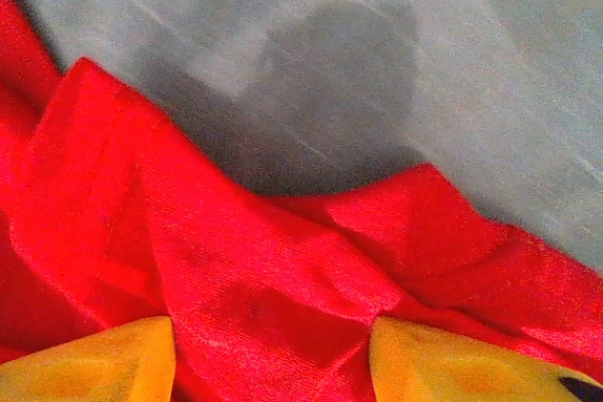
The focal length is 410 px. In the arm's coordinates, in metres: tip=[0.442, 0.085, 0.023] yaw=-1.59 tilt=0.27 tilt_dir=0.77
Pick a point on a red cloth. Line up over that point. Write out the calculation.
Red cloth: pixel (83, 220)
Spot straight below the gripper: (272, 334)
Gap right in the picture: about -0.039 m
Gap up in the picture: about 0.028 m
Picture right, in the arm's axes = (cos(yaw), sin(yaw)) = (cos(-1.59), sin(-1.59)) = (-0.019, -1.000)
Picture up, in the arm's axes = (-sin(yaw), cos(yaw)) = (1.000, -0.019)
Move = gap right * picture right + gap up * picture up = -0.039 * (-0.019, -1.000) + 0.028 * (1.000, -0.019) = (0.029, 0.038) m
New position = tip + move = (0.442, 0.085) + (0.029, 0.038) = (0.471, 0.123) m
Length of the move = sqrt(0.029^2 + 0.038^2) = 0.048 m
Lined up before moving (within 0.02 m)? 0.048 >= 0.02, so no
